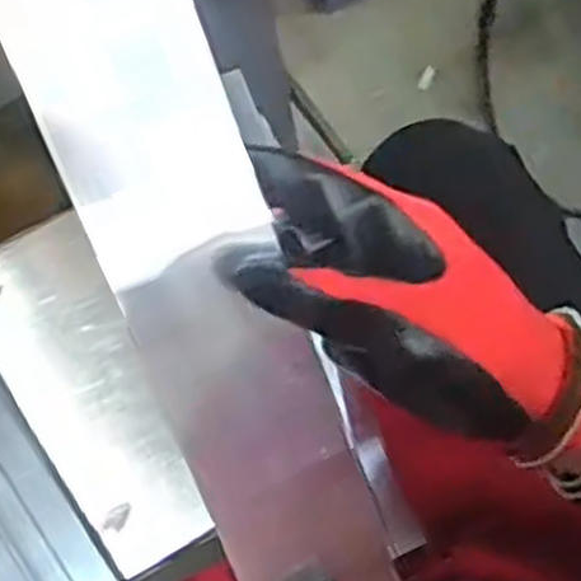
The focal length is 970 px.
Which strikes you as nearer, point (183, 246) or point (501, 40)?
point (183, 246)

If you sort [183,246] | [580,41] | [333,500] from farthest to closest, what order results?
[580,41] → [333,500] → [183,246]

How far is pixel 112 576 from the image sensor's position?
56.1cm

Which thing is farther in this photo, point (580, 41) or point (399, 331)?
point (580, 41)

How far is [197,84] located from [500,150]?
32.1 cm

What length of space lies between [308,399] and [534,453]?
8.6 cm

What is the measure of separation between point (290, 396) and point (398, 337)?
0.061 meters

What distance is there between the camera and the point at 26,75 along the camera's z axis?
0.305 metres

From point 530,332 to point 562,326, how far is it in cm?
1.9

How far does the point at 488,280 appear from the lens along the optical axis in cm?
34.3

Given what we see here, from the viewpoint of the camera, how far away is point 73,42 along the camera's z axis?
1.012 feet

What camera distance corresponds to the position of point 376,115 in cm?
122.5

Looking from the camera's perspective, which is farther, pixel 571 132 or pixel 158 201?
pixel 571 132

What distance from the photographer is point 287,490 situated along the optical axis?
0.379m

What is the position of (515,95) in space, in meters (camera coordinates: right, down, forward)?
(0.291, -0.252, 1.243)

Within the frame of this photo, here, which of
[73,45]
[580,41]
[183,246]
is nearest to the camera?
[73,45]

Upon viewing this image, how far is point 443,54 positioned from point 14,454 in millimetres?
858

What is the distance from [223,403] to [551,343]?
120 millimetres

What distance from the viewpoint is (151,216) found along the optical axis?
33.3 centimetres

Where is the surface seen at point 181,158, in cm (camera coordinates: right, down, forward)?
(-3.7, -4.5, 33.1)

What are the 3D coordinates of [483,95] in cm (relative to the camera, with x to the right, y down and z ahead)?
(25.0, -25.2, 124.2)

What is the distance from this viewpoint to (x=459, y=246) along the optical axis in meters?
0.344

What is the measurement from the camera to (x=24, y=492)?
0.572m
